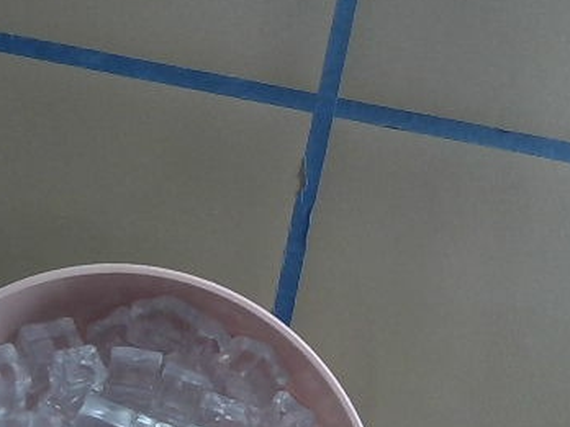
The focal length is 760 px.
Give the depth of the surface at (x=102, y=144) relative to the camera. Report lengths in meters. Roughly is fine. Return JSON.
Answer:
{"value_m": 0.38}
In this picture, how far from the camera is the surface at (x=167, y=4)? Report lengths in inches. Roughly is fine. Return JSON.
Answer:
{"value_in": 15}
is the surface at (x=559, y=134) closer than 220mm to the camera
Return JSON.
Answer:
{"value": false}
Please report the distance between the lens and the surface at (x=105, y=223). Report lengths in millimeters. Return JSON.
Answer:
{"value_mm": 378}
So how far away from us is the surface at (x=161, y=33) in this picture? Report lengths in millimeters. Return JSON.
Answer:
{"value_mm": 387}
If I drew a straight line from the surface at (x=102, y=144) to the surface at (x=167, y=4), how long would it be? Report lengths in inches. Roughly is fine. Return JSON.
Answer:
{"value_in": 3}
